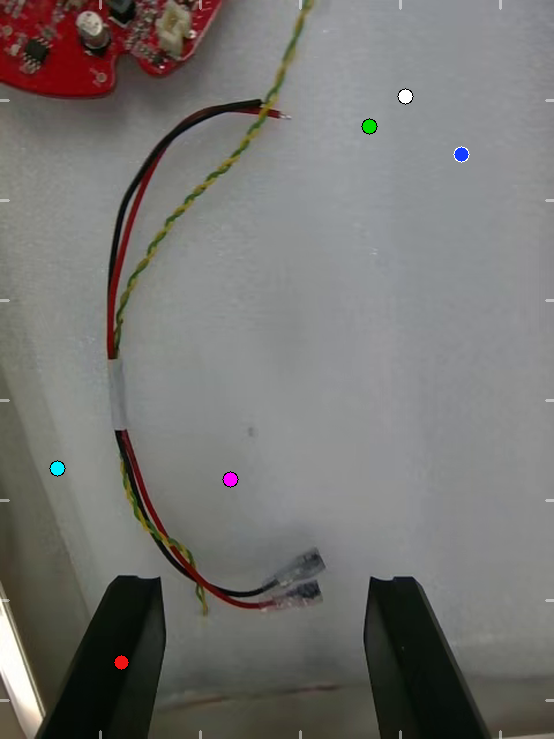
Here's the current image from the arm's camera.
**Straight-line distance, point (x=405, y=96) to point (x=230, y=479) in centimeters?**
12.8

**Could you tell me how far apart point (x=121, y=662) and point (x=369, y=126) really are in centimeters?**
14.0

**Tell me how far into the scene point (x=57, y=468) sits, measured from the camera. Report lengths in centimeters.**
15.4

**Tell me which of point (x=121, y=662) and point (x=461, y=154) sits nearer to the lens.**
point (x=121, y=662)

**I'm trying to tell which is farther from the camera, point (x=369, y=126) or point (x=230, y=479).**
point (x=230, y=479)

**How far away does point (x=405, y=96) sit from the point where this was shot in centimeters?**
12.5

